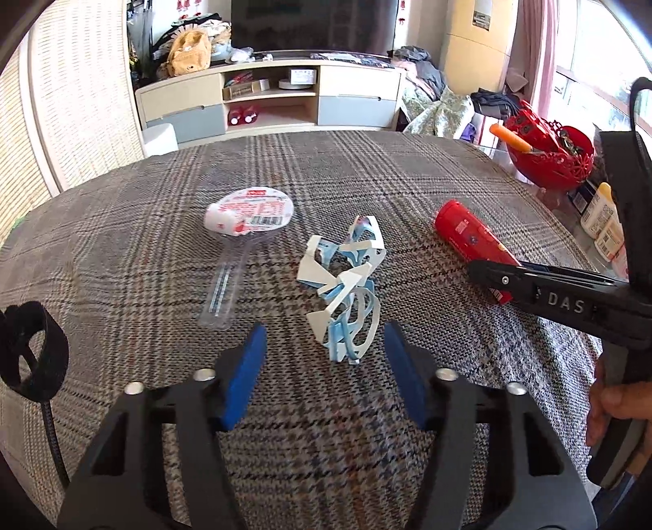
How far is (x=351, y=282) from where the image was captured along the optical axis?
13.7cm

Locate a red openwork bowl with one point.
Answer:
(549,150)

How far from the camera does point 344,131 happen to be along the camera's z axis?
36.0cm

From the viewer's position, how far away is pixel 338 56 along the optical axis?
1.034 metres

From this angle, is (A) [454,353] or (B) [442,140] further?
(B) [442,140]

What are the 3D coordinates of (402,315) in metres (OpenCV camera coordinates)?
(0.048, 0.033, 0.151)

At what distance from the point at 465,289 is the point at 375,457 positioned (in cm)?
13.2

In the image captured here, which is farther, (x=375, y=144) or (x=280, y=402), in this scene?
(x=375, y=144)

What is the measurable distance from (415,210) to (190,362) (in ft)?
0.726

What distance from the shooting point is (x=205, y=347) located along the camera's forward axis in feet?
0.418

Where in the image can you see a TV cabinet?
(268, 98)

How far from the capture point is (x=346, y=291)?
0.439 ft

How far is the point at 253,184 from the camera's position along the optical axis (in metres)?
0.242

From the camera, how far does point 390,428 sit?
0.343 ft

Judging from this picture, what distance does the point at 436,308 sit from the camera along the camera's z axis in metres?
0.156

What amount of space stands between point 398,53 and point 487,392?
1.927 m

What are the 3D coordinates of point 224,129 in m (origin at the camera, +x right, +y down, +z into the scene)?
(-0.557, -0.726, 1.150)

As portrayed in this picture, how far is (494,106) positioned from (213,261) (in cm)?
171.1

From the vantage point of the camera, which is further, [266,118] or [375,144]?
[266,118]
